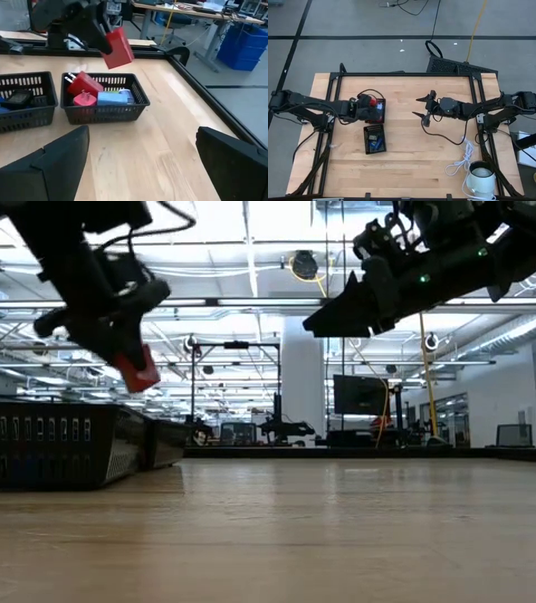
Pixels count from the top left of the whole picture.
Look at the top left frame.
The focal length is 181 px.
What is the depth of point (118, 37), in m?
0.273
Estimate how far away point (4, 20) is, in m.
2.642
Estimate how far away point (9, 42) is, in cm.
47.7
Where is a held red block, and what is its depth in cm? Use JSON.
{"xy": [118, 47], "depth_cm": 28.0}
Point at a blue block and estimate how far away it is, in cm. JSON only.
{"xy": [111, 97], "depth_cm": 32.9}
